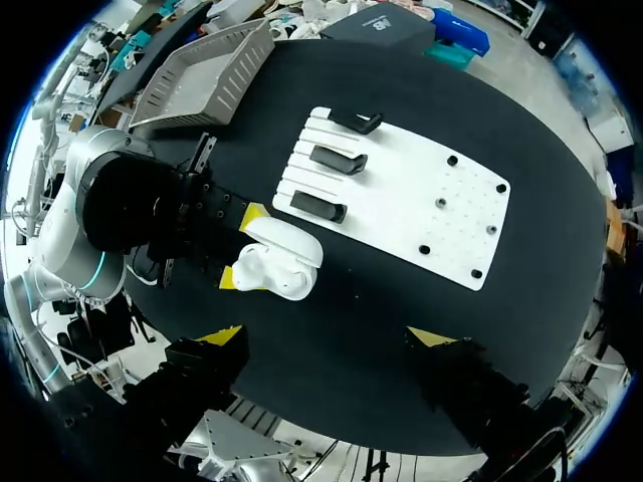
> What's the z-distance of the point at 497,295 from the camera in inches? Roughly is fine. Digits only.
9
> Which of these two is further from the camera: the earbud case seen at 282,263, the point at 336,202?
point at 336,202
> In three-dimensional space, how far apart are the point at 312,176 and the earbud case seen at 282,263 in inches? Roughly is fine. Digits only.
7
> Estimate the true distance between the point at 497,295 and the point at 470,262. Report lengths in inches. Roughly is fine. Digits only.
3
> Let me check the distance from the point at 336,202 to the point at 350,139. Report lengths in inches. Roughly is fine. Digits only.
3
